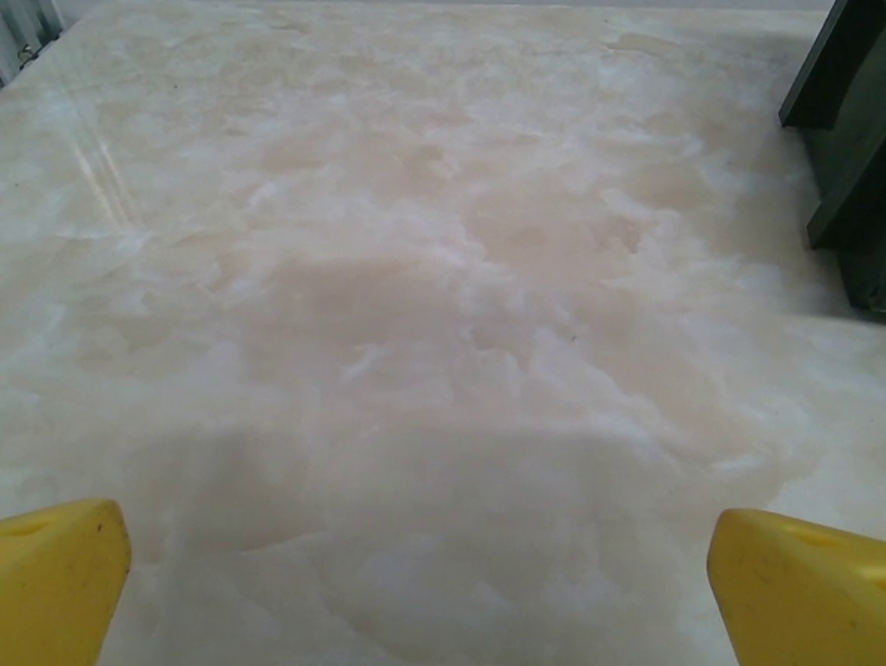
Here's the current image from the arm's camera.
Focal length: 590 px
In the plane perpendicular to the gripper's axis, the tool must move to align with the black container at column 843, row 102 by 186mm right and 46mm up.
Looking through the camera, the black container at column 843, row 102 is about 255mm away.
